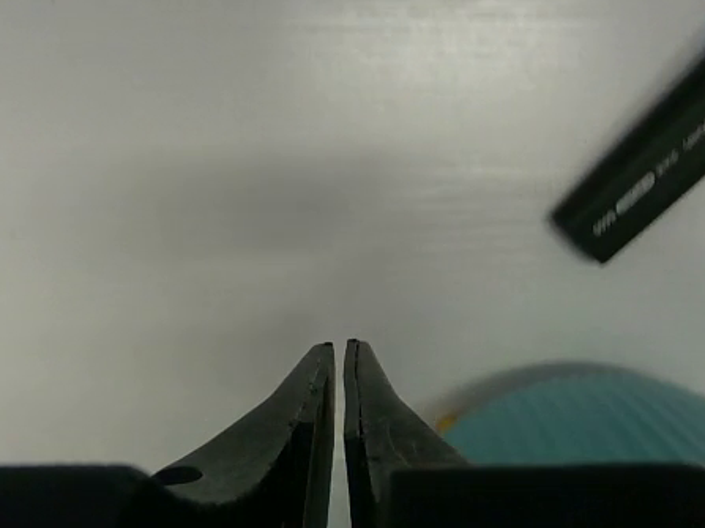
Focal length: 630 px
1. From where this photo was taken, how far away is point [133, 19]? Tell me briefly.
Along the camera's viewing axis, point [133, 19] is 185mm out.
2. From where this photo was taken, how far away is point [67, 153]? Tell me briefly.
Along the camera's viewing axis, point [67, 153] is 193mm out.
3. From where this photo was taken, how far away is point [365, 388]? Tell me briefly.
Along the camera's viewing axis, point [365, 388] is 108mm out.
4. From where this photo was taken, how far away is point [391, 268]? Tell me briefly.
Along the camera's viewing axis, point [391, 268] is 204mm out.
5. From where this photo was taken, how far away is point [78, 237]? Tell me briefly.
Along the camera's viewing axis, point [78, 237] is 199mm out.
